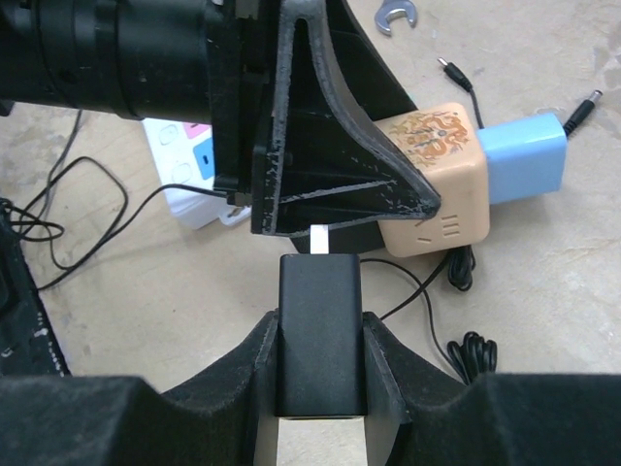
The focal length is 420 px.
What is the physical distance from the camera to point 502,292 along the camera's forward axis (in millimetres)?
239

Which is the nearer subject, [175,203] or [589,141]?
[589,141]

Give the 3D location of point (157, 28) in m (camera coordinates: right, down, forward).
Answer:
(-0.051, -0.069, 0.144)

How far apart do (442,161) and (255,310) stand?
159 millimetres

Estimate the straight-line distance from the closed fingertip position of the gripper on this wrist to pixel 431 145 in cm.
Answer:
10.5

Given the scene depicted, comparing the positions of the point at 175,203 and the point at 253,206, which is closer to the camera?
the point at 253,206

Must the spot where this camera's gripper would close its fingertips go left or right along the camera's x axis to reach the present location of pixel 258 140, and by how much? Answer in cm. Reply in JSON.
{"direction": "left", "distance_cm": 2.2}

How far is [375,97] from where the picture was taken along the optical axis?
22.2 centimetres

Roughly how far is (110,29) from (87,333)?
0.821ft

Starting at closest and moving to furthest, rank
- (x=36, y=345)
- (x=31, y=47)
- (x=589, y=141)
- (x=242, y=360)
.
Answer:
(x=242, y=360), (x=31, y=47), (x=589, y=141), (x=36, y=345)

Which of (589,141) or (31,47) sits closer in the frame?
(31,47)

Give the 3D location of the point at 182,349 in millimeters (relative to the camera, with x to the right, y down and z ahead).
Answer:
(-87, 80, 291)

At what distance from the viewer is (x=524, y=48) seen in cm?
29.7

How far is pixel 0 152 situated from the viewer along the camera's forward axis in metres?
0.438

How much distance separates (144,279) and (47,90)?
192 millimetres

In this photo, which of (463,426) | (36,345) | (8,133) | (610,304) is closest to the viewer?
(463,426)

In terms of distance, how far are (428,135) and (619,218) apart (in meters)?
0.129

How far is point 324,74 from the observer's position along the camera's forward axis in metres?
0.120

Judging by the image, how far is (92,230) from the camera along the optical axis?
35.9cm

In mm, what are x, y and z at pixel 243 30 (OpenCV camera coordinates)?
(-20, -62, 130)

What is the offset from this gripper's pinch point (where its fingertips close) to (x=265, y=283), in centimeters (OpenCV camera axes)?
(-3.5, 0.7, 14.2)

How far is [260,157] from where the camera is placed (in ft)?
0.479

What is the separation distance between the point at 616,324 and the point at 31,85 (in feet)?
0.946

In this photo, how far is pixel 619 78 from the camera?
0.874 feet

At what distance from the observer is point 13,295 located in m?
0.347

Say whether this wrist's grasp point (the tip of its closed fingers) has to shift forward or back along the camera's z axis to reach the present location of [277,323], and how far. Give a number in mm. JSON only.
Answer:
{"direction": "back", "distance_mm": 24}

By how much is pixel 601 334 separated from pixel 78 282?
0.364 m
